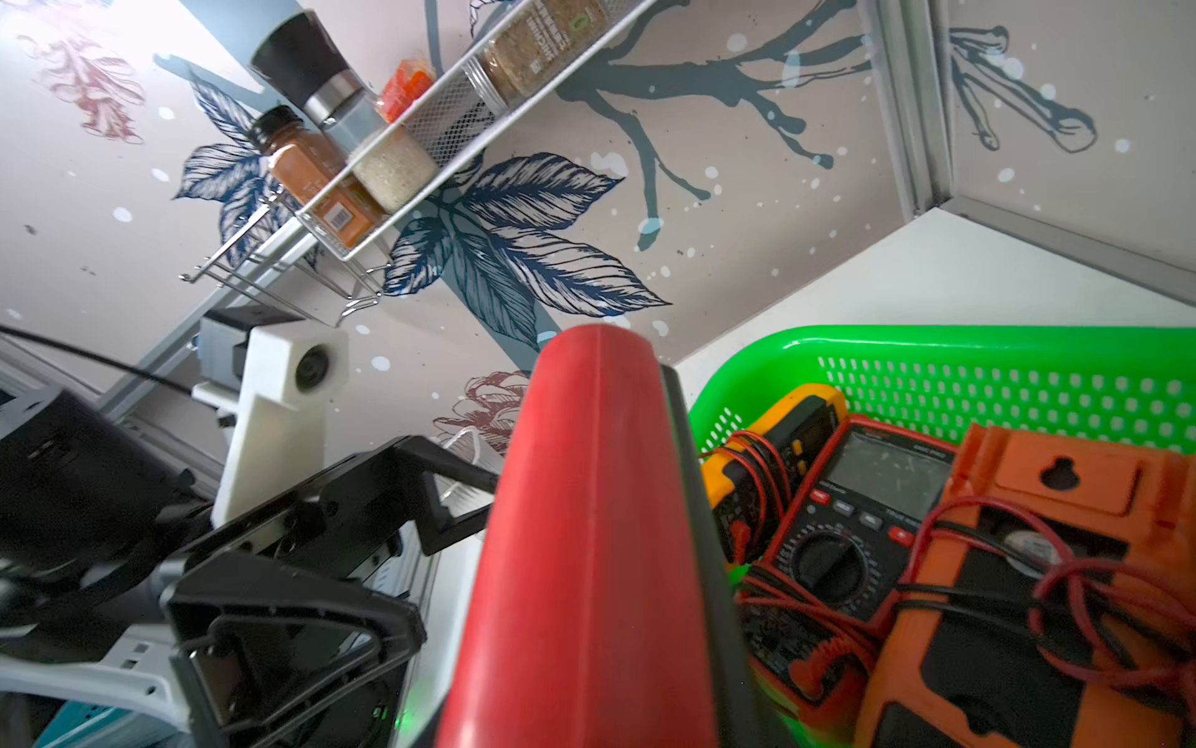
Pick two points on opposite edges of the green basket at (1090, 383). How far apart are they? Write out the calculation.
Physical size ~ 6.8 cm
Edge pixels: (942, 439), (943, 327)
Size in pixels = sqrt((943 - 942)**2 + (439 - 327)**2) = 112 px
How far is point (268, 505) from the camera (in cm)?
19.3
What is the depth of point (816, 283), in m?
0.480
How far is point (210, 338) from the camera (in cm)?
18.0
